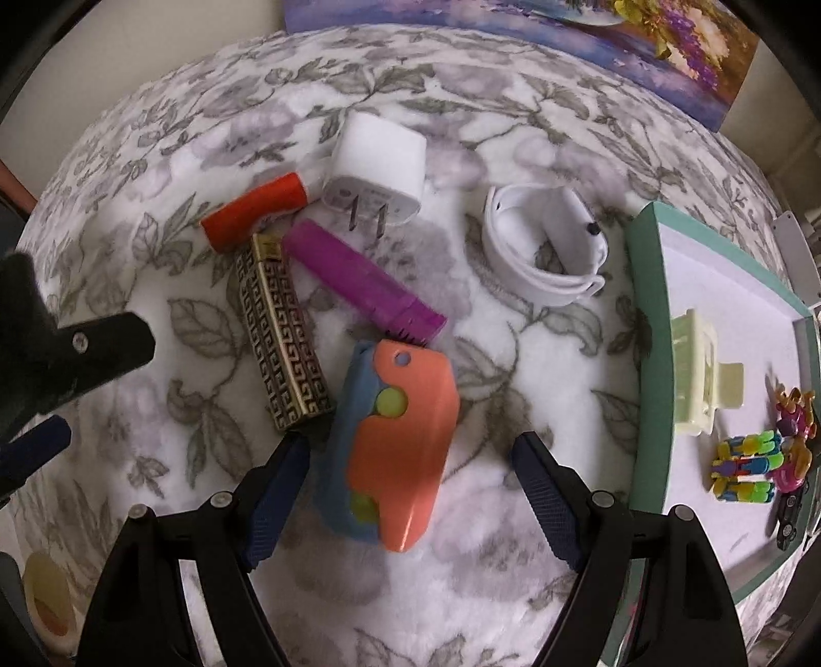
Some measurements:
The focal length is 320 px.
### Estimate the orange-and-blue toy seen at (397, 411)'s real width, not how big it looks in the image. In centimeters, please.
3.9 centimeters.

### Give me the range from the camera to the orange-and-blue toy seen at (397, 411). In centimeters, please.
10.1 centimeters.

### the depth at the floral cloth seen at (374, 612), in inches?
3.9 inches.

